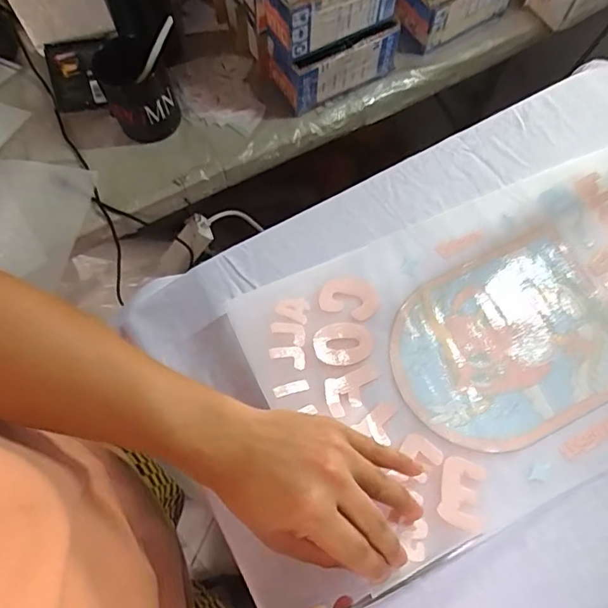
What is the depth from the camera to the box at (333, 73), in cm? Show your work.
Edge pixels: (268, 65), (396, 52)
Actual size parallel to the image plane: about 16.6 cm
Apparent size = sqrt((396 - 268)^2 + (65 - 52)^2) = 129 px
Focal length: about 500 px
Distance = focal length * actual size / apparent size = 500 * 16.6 / 129 = 64.3 cm
